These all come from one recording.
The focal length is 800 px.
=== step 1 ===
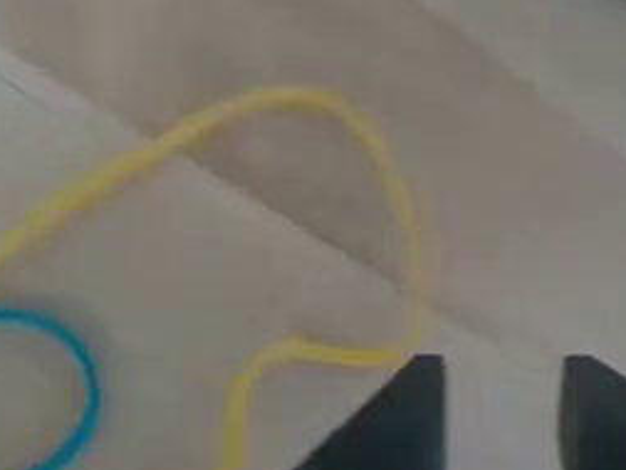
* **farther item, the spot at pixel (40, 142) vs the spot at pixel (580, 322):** The spot at pixel (580, 322).
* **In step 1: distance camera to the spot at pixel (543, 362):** 15.9 centimeters.
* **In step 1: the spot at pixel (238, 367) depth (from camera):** 14.6 centimeters.
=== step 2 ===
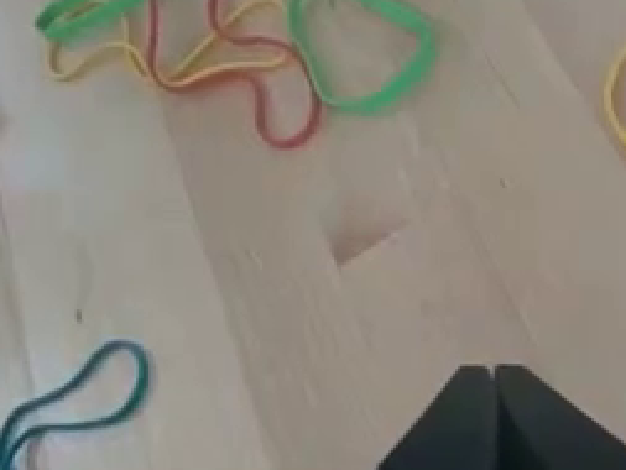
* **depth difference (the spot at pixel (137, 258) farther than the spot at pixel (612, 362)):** 11.4 centimeters.
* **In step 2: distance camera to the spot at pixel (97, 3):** 38.4 centimeters.
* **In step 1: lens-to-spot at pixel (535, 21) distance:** 15.5 centimeters.
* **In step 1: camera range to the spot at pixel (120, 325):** 14.2 centimeters.
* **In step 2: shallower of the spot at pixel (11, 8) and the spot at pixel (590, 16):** The spot at pixel (590, 16).
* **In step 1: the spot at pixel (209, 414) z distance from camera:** 14.5 centimeters.
